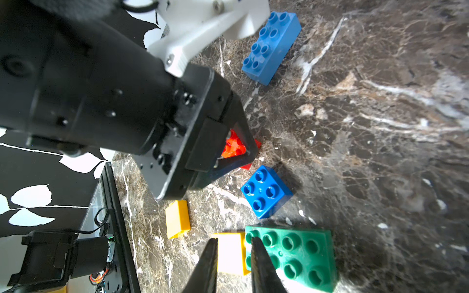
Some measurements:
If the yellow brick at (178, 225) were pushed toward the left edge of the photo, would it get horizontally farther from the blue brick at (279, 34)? Yes.
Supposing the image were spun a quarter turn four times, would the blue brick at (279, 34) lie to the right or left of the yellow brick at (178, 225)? Right.
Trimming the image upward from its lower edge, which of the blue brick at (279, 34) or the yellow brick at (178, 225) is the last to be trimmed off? The blue brick.
